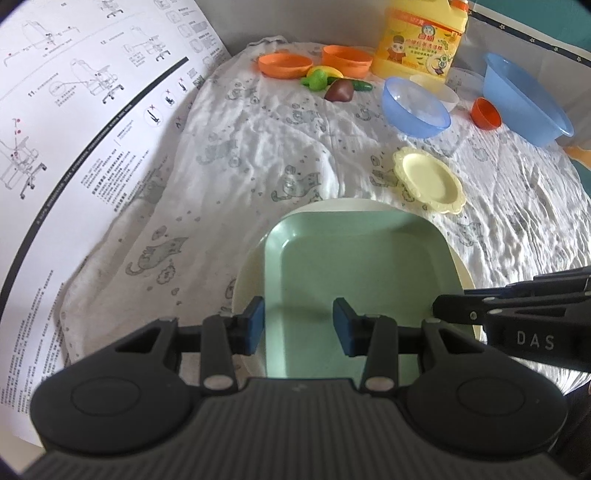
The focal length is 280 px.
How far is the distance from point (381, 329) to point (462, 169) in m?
0.323

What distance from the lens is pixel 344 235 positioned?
0.204m

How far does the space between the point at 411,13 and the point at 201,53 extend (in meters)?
0.403

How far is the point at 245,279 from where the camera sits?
0.185 metres

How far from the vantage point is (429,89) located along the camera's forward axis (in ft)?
1.335

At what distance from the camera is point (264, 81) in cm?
38.8

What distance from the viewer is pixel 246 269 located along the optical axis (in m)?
0.190

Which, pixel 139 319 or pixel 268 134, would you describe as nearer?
pixel 139 319

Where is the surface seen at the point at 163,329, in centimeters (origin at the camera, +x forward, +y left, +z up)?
(8.5, 4.7, -3.3)

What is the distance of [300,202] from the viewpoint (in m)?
0.253

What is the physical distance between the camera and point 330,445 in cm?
4.2

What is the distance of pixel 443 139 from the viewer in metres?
0.351

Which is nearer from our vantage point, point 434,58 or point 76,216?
point 76,216

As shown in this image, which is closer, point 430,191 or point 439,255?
point 439,255

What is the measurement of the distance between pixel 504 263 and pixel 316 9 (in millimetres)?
612

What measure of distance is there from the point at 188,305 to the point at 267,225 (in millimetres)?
96

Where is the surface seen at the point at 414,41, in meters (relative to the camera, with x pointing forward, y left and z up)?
(0.369, -0.209, 0.351)

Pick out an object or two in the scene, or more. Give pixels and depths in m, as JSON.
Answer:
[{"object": "dark red toy fruit", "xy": [340, 91], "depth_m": 0.359}]
